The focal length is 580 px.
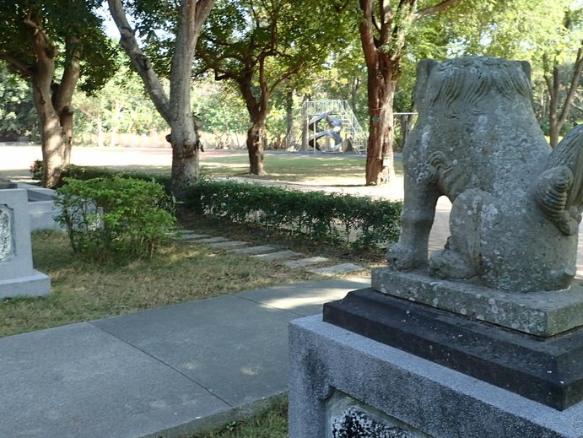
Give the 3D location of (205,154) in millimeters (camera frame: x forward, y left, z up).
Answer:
(49788, 7311, 5506)

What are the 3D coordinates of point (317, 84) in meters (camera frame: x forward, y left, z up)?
(42.93, -1.99, 10.07)

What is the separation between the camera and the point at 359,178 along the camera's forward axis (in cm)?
2110

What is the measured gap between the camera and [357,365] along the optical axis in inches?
80.0

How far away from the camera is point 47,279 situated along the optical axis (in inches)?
266

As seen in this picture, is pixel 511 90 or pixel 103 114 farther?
pixel 103 114

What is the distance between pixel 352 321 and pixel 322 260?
19.5 ft

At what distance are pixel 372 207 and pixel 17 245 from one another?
4578 mm

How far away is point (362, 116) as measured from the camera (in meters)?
46.1

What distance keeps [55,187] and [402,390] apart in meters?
15.9

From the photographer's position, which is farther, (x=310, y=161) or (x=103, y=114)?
(x=103, y=114)

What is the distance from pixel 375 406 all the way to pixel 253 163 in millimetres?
21360

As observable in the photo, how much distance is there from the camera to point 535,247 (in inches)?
74.5

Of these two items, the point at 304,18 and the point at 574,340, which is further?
the point at 304,18

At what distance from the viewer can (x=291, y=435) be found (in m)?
2.41

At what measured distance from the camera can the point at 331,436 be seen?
2215 mm

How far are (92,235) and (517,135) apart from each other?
708cm

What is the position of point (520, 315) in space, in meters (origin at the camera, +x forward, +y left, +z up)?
(1.76, -0.72, -0.30)

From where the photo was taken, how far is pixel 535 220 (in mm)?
1892

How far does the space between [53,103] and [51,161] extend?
177cm

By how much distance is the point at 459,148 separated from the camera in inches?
83.2

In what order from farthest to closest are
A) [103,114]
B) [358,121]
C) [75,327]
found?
[103,114], [358,121], [75,327]

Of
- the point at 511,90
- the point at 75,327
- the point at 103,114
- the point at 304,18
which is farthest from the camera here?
the point at 103,114
